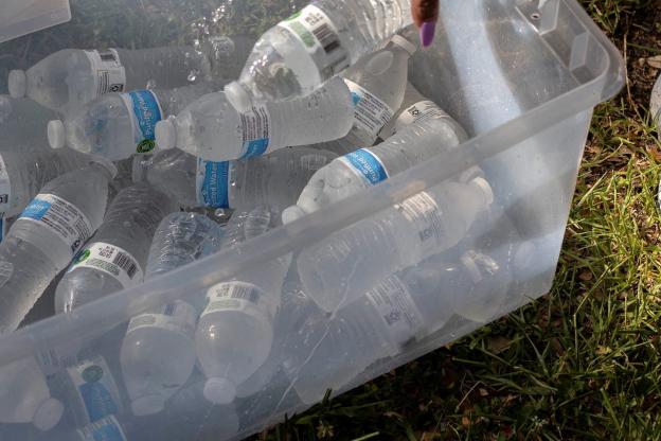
**Question:** What depth does the camera see the clear plastic bottle body at (325,35) at? Report lengths in m. Tell me briefly.
**Answer:** It's about 1.30 m away.

**Question:** Camera distance of the water bottle at (124,70)? Report lengths in m. Tell me briefly.
**Answer:** That's 1.40 m.

**Question:** From where this photo was taken, how far away is the spot at pixel (379,244)? Report lengths in m. Tell me briefly.
**Answer:** The depth is 1.25 m.

**Question:** Say whether the spot at pixel (618,124) is located less than 2 m from the camera that shot this. Answer yes or no.
**Answer:** Yes.

**Question:** I'd like to know the distance between the clear plastic bottle body at (325,35) and the water bottle at (124,70). Report lengths in m. Tell me briefly.
**Answer:** ~0.21 m

**Question:** How far would I have to move to get from the spot at pixel (379,244) to the spot at pixel (618,124) in a straight line? Report lengths in m. Tell me briefly.
**Answer:** I'd say 0.35 m.

**Question:** Need depth of the spot at pixel (382,120) from the camera. Report lengths in m. Tell me briefly.
**Answer:** I'd say 1.42 m.

